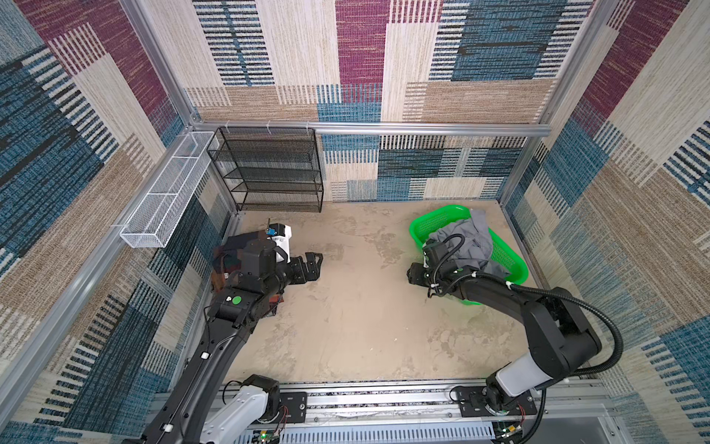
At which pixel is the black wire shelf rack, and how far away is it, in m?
(288, 177), 1.168 m
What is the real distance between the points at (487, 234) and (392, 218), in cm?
37.6
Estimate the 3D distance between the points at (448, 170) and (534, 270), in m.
0.508
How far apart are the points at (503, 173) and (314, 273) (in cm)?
94.5
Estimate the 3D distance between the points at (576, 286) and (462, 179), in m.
0.563
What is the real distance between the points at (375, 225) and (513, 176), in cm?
60.3
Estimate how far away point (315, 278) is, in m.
0.655
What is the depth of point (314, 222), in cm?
117.3
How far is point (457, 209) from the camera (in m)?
1.085
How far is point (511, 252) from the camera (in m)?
0.954
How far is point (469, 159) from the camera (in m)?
1.121
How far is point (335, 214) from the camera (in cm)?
120.3
